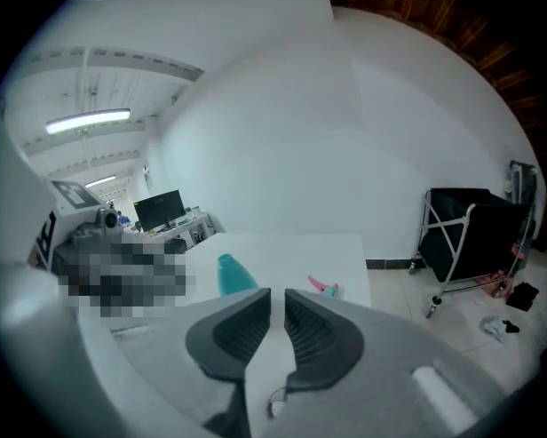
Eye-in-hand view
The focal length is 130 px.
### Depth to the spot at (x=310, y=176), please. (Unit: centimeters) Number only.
108.9

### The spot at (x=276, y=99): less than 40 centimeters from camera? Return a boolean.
False

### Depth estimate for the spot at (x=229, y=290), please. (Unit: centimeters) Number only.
19.3

